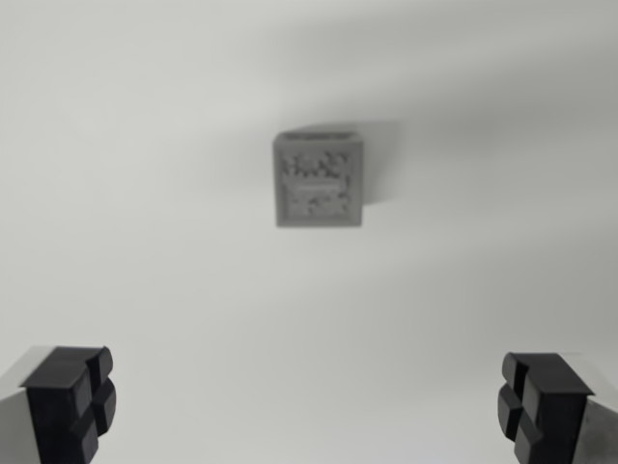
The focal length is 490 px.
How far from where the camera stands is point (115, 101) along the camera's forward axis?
1.108ft

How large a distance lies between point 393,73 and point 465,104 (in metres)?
0.05

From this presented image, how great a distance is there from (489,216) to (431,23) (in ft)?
0.46

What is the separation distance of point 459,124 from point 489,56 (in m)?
0.05

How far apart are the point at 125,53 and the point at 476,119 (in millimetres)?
242

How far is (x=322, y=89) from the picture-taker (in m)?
0.33

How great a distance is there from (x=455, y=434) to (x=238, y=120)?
1.021 feet

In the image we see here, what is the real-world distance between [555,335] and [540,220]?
0.10m

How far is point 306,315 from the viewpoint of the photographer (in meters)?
0.38

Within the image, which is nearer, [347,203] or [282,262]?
[347,203]

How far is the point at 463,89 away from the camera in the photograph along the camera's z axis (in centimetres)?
33.3

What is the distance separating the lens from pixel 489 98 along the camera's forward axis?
334 mm

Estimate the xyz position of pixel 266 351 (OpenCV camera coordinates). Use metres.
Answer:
(-0.039, 0.095, 0.394)

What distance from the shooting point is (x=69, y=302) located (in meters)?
0.38

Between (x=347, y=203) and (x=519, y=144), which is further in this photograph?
(x=519, y=144)

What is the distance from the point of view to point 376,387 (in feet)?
1.32

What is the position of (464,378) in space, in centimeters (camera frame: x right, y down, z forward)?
(12.1, 11.8, 40.0)

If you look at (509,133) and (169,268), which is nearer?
(509,133)

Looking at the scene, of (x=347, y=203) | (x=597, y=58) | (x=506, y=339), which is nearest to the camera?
(x=347, y=203)

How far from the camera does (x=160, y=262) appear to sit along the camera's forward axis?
372 mm

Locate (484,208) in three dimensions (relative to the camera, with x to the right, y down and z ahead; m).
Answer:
(0.123, -0.018, 0.357)

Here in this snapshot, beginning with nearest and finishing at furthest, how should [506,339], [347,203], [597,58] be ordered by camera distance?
1. [347,203]
2. [597,58]
3. [506,339]

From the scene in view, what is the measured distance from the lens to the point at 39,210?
361 millimetres
